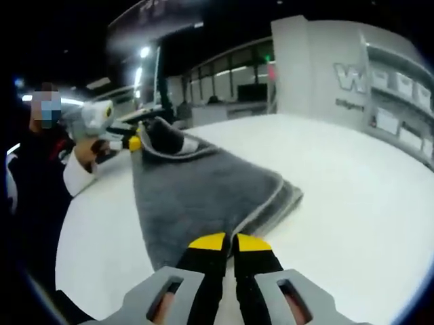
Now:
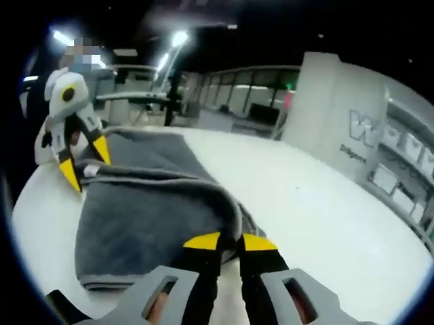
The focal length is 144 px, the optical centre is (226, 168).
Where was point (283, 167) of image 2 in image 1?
[289, 136]
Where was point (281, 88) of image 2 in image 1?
[260, 62]
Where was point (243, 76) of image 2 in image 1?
[219, 63]
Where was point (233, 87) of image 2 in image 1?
[214, 76]
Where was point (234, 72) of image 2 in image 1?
[209, 62]
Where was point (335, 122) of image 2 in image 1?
[322, 79]
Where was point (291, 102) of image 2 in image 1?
[275, 72]
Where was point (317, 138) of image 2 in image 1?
[310, 99]
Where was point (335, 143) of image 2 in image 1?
[330, 99]
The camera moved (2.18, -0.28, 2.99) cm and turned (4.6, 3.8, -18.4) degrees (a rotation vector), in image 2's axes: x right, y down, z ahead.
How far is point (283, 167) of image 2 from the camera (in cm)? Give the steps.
Match in image 1: (289, 136)
Lens distortion: too large to triangulate
Estimated depth ≈ 43.3 cm
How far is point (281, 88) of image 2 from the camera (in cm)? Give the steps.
Match in image 1: (260, 62)
Lens distortion: too large to triangulate
Estimated depth ≈ 311.1 cm
